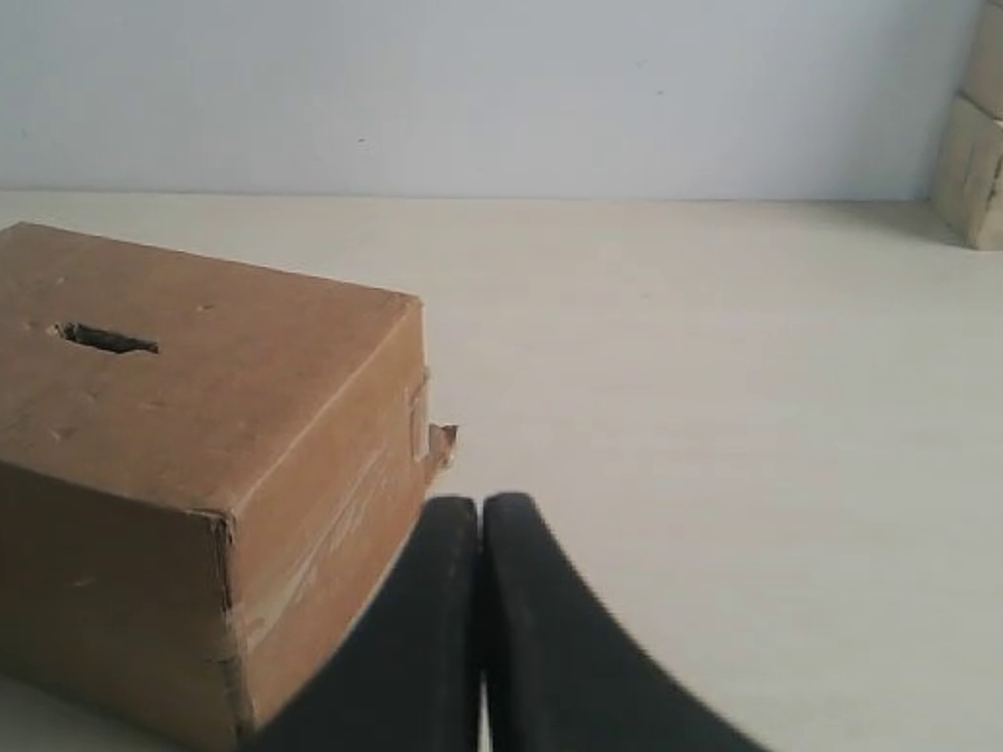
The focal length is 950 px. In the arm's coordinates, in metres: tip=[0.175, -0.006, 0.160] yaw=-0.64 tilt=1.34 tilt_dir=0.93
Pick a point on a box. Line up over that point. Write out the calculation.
Box: at (143, 468)
Spot straight below the gripper: below the image
Offset right in the image ≈ -0.090 m
Offset up in the image ≈ 0.120 m
Image right, in the arm's axes = (cos(yaw), sin(yaw)) = (cos(-0.64), sin(-0.64)) = (0.802, -0.597)
Image up, in the arm's axes = (-sin(yaw), cos(yaw)) = (0.597, 0.802)
Move = offset right × image right + offset up × image up = -0.090 × (0.802, -0.597) + 0.120 × (0.597, 0.802) = (-0.001, 0.150) m
Target = tip + move = (0.175, -0.006) + (-0.001, 0.150) = (0.174, 0.144) m
Length of the move = √((-0.001)² + 0.150²) = 0.150 m
Lined up before moving (within 0.02 m)? 0.150 ≥ 0.02, so no
